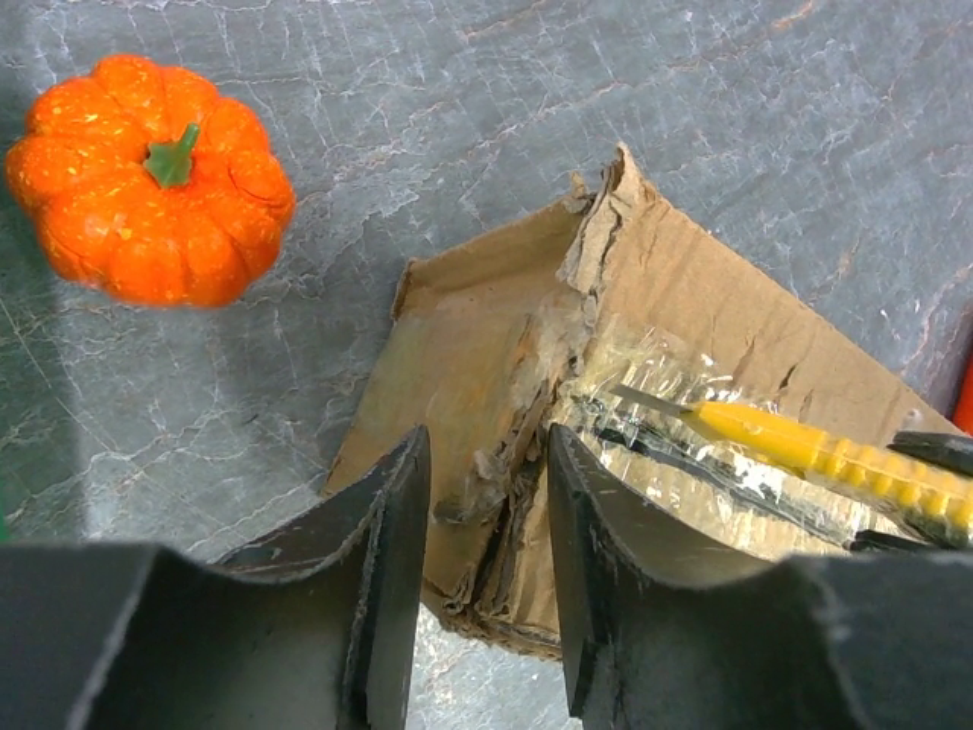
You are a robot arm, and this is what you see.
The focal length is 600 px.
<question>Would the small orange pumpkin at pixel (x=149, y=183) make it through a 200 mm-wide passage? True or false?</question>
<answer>true</answer>
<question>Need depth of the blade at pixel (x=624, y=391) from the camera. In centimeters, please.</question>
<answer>roughly 15.1 cm</answer>
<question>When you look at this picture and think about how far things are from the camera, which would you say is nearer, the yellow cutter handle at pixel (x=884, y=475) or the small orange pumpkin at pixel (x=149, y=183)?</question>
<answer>the yellow cutter handle</answer>
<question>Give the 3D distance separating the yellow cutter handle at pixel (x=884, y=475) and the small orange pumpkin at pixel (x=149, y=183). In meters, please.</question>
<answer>roughly 0.199 m</answer>
